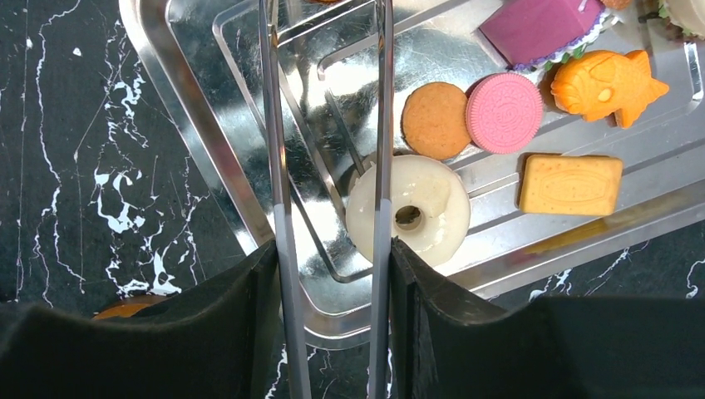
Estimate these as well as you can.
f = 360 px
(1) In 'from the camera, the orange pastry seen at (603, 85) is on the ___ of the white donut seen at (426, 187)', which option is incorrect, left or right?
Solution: left
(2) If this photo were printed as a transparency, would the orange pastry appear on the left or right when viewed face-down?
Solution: left
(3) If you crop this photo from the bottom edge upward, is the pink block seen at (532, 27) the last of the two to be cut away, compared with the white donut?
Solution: yes
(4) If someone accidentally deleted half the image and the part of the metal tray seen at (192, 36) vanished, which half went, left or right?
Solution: left
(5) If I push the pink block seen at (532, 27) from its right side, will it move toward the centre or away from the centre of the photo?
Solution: toward the centre
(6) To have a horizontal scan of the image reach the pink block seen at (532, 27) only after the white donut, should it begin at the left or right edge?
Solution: left
